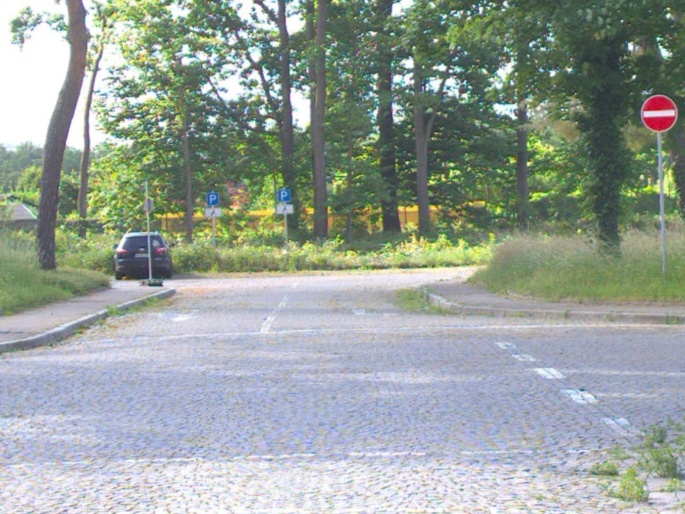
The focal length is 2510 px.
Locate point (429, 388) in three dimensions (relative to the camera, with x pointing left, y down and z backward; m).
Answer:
(-0.76, 1.15, -22.04)

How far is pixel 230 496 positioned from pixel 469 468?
1849 millimetres

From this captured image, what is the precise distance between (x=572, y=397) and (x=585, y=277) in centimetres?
2407

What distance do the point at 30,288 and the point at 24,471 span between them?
101 feet

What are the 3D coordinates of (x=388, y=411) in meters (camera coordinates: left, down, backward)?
(-0.36, 1.20, -19.62)

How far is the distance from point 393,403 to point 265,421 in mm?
1882

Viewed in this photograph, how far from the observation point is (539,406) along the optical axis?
1977cm

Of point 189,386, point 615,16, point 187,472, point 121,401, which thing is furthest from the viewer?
point 615,16

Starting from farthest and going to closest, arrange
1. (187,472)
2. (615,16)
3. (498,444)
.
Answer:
(615,16)
(498,444)
(187,472)

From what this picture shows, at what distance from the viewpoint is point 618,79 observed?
4482cm

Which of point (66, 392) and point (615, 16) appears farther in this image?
point (615, 16)

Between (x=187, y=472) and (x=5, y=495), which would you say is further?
(x=187, y=472)

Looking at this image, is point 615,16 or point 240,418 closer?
point 240,418

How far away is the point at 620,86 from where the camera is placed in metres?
45.3

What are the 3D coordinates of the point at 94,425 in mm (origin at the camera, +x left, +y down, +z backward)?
(1883, 1266, -19007)

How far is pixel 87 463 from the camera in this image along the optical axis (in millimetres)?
15953

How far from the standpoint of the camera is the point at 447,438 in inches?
674

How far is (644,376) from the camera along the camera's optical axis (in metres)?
23.2

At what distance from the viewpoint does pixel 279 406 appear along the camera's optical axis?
66.3 ft

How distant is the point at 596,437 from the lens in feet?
56.1

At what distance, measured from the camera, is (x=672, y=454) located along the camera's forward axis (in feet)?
50.9

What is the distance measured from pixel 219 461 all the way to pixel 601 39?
3014 cm

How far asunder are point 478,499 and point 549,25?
30677mm
